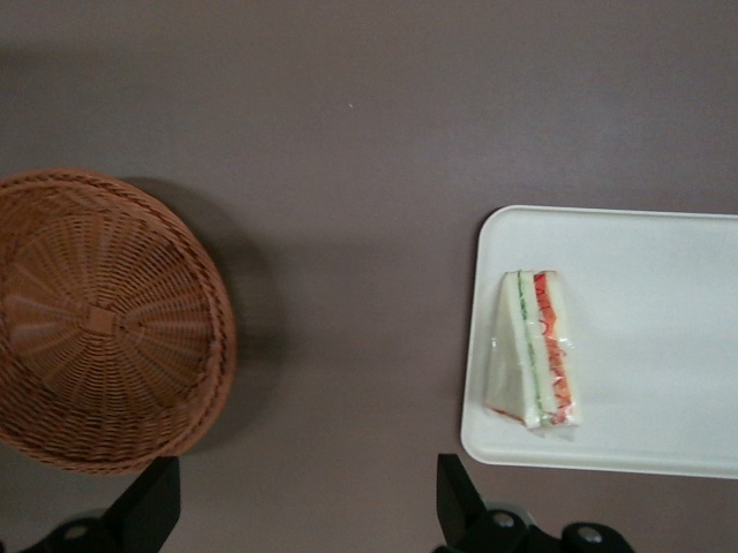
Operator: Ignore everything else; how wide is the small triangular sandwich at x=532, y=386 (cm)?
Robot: In reality, the small triangular sandwich at x=532, y=386 is 7.1 cm wide.
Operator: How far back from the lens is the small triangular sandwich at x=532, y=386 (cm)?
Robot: From where the picture was taken, the small triangular sandwich at x=532, y=386 is about 39.1 cm away.
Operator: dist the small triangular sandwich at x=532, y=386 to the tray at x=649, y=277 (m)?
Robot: Taking depth into account, the small triangular sandwich at x=532, y=386 and the tray at x=649, y=277 are 0.160 m apart.
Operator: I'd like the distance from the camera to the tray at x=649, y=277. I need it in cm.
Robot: From where the picture was taken, the tray at x=649, y=277 is about 42.2 cm away.
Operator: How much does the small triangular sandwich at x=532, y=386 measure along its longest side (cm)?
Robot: End to end, the small triangular sandwich at x=532, y=386 spans about 14.3 cm.
